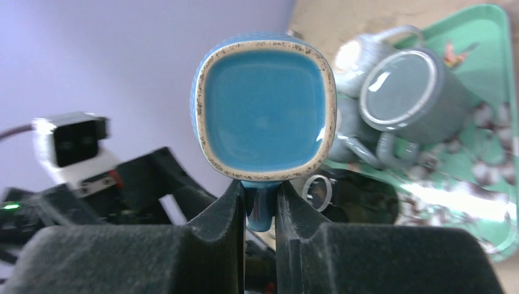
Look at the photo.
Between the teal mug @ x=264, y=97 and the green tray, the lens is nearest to the teal mug.
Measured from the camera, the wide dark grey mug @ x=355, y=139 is 35 centimetres away.
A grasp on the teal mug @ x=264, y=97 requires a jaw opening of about 5 centimetres.
